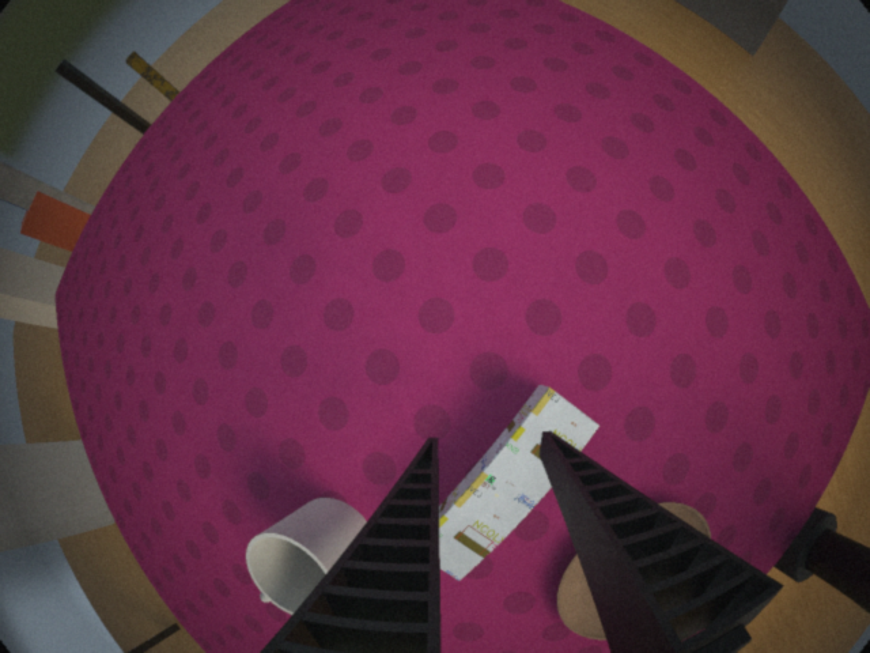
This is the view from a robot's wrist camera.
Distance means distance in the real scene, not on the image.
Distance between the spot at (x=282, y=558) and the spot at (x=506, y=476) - 19.3 centimetres
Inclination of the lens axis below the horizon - 78 degrees
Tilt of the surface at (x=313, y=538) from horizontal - 90 degrees
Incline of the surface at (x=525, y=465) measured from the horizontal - 0 degrees
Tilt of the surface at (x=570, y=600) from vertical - 63 degrees
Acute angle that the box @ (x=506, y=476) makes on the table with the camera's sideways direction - 52 degrees
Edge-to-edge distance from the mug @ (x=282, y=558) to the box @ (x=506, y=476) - 4.4 centimetres
